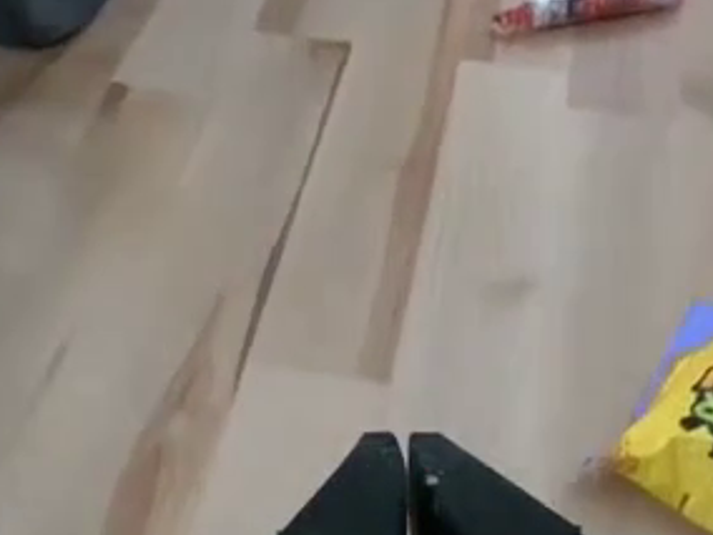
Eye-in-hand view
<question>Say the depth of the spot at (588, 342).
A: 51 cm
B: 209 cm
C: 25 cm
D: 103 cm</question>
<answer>C</answer>
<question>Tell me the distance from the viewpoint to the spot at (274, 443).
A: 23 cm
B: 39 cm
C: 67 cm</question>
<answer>A</answer>
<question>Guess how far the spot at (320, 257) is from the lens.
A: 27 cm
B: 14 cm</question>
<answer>A</answer>
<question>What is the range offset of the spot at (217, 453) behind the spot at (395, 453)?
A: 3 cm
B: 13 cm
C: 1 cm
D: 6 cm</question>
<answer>B</answer>
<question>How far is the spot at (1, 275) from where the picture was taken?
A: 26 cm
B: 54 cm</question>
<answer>A</answer>
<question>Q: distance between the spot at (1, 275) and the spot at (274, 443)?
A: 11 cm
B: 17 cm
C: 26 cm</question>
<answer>A</answer>
